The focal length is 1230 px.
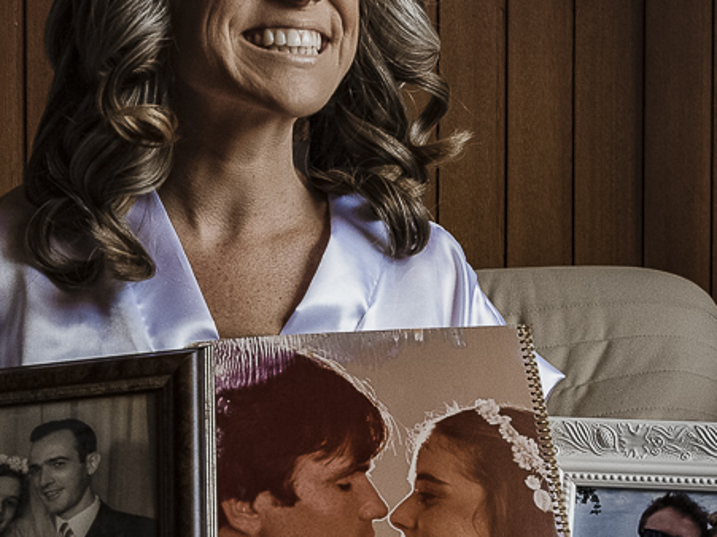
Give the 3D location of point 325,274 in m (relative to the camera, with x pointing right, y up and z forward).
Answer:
(-0.04, -0.01, 1.33)

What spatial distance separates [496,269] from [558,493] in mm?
900

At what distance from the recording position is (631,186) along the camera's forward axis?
241cm

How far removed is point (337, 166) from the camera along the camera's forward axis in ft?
4.94

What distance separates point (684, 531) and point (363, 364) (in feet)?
1.31

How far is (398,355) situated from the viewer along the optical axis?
4.07 ft

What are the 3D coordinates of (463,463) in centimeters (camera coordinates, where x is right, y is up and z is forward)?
(10, -19, 121)

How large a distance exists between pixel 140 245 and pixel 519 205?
48.7 inches

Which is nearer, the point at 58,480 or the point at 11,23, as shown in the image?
the point at 58,480

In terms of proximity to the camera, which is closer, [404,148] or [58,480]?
[58,480]

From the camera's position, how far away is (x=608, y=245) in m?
2.41

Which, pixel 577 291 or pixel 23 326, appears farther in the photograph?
pixel 577 291

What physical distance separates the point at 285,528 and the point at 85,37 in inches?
22.5

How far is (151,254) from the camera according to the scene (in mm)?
1282

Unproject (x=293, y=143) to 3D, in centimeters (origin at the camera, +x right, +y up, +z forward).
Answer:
(-8, 15, 149)

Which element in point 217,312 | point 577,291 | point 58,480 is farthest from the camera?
point 577,291

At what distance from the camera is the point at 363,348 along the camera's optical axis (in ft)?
4.06

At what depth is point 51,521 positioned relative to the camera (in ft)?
3.64

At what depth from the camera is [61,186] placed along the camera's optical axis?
132 centimetres

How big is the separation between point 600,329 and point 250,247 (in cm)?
76

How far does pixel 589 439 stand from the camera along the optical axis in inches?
54.6

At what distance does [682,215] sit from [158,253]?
4.59 ft

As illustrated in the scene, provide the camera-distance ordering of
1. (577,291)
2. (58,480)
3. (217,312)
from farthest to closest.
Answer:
(577,291) > (217,312) > (58,480)
